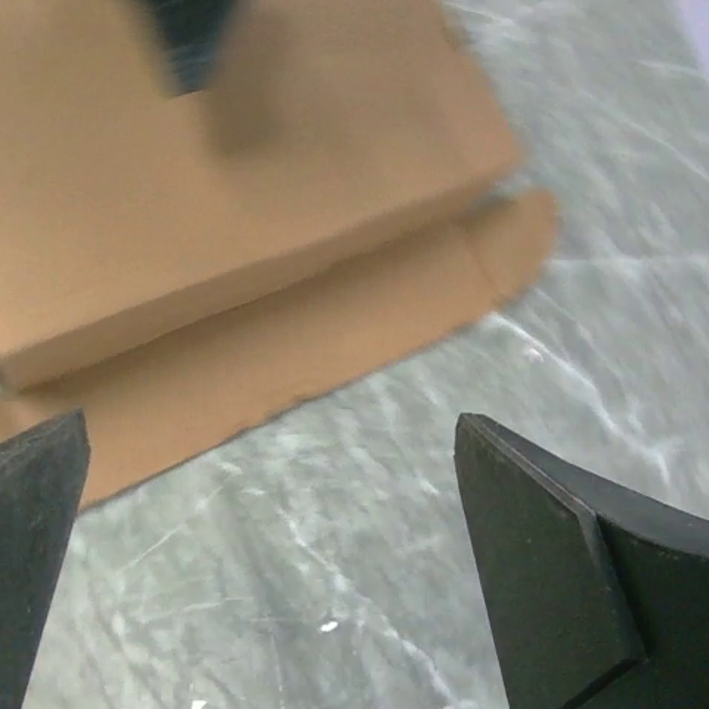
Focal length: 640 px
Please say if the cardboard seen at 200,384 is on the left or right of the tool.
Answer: From what I can see, left.
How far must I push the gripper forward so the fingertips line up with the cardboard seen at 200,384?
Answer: Approximately 3.9 in.
